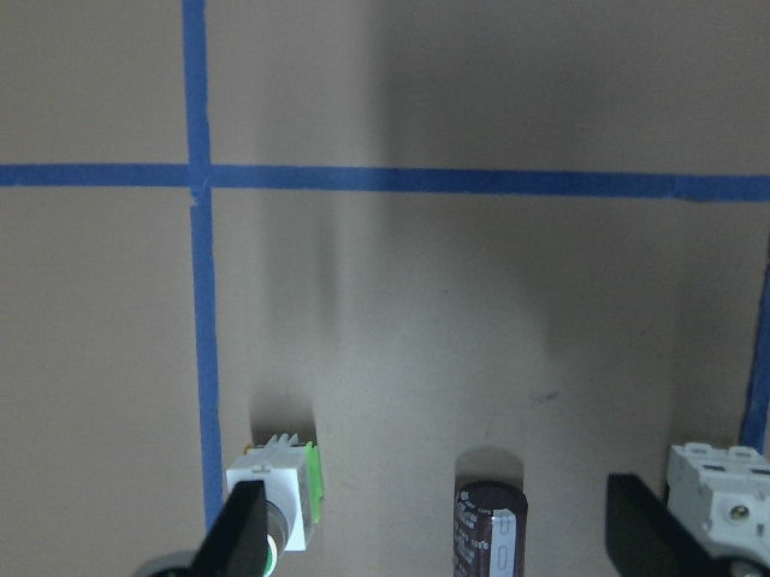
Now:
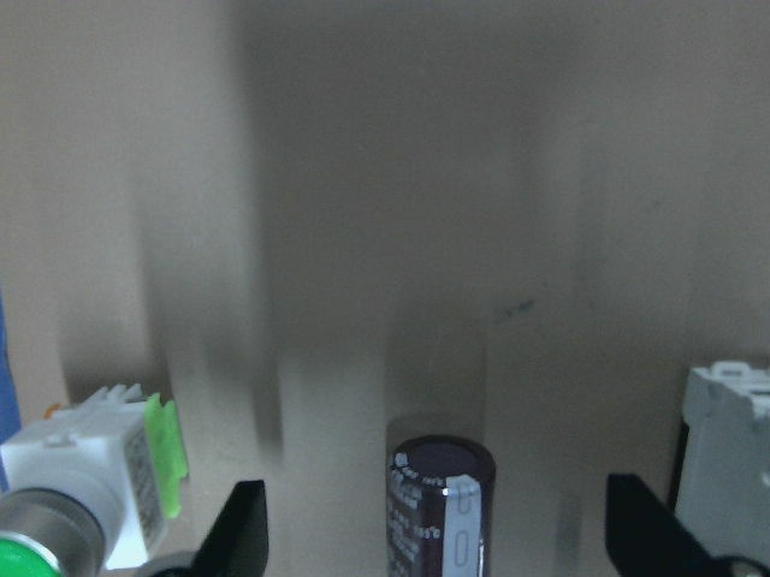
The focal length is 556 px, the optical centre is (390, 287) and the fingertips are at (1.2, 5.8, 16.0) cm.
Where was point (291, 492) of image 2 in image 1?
[389, 513]
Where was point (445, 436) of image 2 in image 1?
[494, 482]
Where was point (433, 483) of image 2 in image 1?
[484, 512]
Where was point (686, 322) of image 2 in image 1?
[666, 413]
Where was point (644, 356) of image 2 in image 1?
[636, 435]
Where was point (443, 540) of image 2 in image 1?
[490, 550]
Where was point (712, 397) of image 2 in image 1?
[681, 467]
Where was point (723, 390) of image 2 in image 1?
[686, 463]
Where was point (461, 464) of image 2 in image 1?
[504, 501]
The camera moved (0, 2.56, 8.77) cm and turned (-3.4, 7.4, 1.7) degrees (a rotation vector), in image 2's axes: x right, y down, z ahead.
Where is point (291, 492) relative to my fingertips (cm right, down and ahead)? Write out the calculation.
Match in image 1: (389, 513)
Lens distortion: small
Corrected for the turn = (389, 513) rotated by (3.4, -7.4, -1.7) degrees = (324, 478)
Disparity in x = 324 - 291 = 33 px
Pixels from centre = 324 - 390 = -66 px
Depth = (focal length · move right - pixels from centre · move ahead) / disparity = (556 · 0 - (-66) · 8.77) / 33 = (0 - (-578.82)) / 33 = 578.82 / 33 = 17.5 cm
Right of the camera = (x - centre x) · depth / focal length = (291 - 390) · 17.5 / 556 = -3.1 cm
Down from the camera = (y - centre y) · depth / focal length = (492 - 287) · 17.5 / 556 = 6.5 cm
Offset = (right, down, depth) - fingertips = (-3.1, 6.5, 17.5) - (1.2, 5.8, 16.0) = (-4.3, 0.7, 1.5) cm
Between the fingers? maybe
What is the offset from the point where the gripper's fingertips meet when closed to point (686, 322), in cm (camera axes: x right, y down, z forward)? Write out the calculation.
Match in image 1: (666, 413)
Lens distortion: small
Corrected for the turn = (666, 413) rotated by (3.4, -7.4, -1.7) degrees = (582, 366)
Disparity in x = 582 - 686 = -104 px
Pixels from centre = 582 - 390 = 192 px
Depth = (focal length · move right - pixels from centre · move ahead) / disparity = (556 · 0 - 192 · 8.77) / (-104) = (0 - 1683.84) / (-104) = -1683.84 / (-104) = 16.2 cm
Right of the camera = (x - centre x) · depth / focal length = (686 - 390) · 16.2 / 556 = 8.6 cm
Down from the camera = (y - centre y) · depth / focal length = (322 - 287) · 16.2 / 556 = 1.0 cm
Offset = (right, down, depth) - fingertips = (8.6, 1.0, 16.2) - (1.2, 5.8, 16.0) = (7.4, -4.8, 0.2) cm
Between the fingers? no
